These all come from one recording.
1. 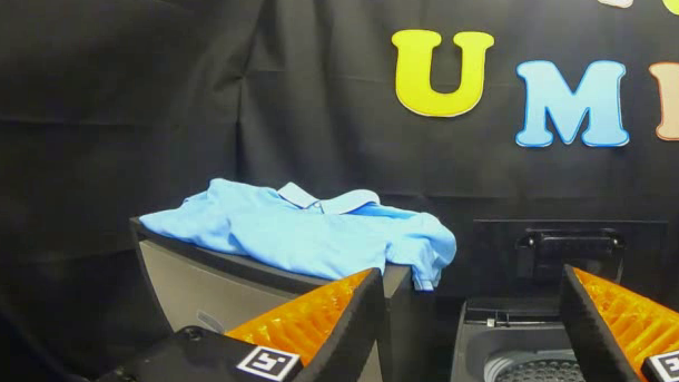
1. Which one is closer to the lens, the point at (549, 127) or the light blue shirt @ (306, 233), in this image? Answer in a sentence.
I'd say the light blue shirt @ (306, 233).
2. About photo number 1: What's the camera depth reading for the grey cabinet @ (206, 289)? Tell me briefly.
402 millimeters from the camera.
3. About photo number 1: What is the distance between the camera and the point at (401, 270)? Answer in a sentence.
The camera is 389 millimeters from the point at (401, 270).
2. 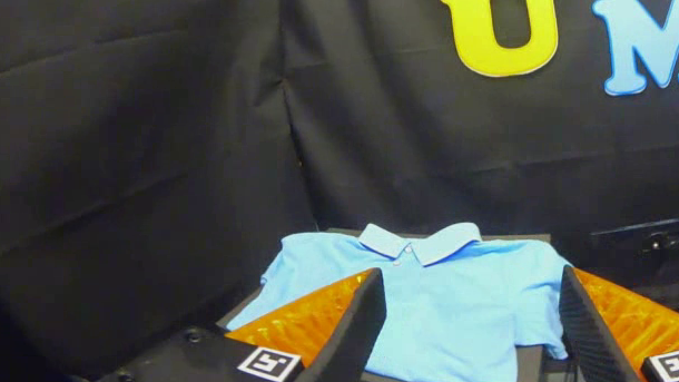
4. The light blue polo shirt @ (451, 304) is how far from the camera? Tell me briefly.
Roughly 357 millimeters.
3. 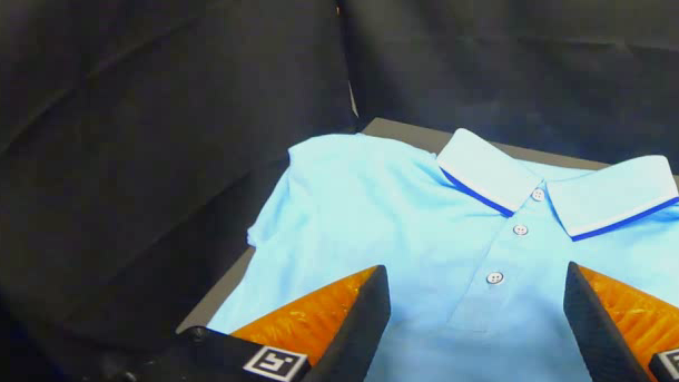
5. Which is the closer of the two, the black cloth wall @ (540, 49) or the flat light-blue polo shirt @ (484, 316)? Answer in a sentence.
That's the flat light-blue polo shirt.
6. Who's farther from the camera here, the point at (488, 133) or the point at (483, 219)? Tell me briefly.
The point at (488, 133), by depth.
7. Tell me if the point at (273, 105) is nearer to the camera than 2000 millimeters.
yes
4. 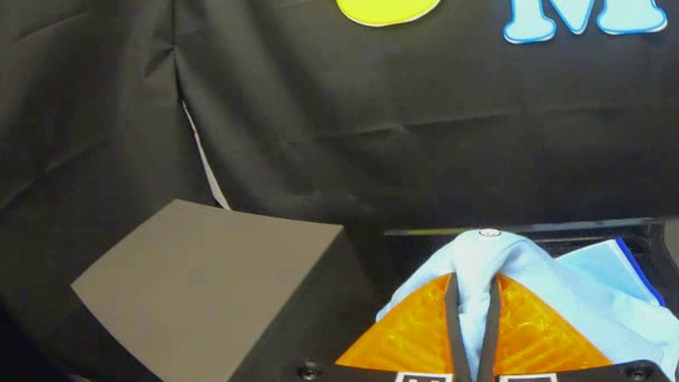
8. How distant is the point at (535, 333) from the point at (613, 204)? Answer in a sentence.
I get 862 millimeters.
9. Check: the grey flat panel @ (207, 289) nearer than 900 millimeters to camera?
yes
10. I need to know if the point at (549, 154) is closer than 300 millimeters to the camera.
no
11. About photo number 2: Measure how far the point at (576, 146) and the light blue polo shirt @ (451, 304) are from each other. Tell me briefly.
Just about 711 millimeters.
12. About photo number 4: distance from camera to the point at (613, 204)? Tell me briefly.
Estimated at 705 millimeters.
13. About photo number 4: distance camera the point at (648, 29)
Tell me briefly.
458 millimeters, roughly.
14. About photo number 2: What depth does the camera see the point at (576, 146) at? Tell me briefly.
784 millimeters.
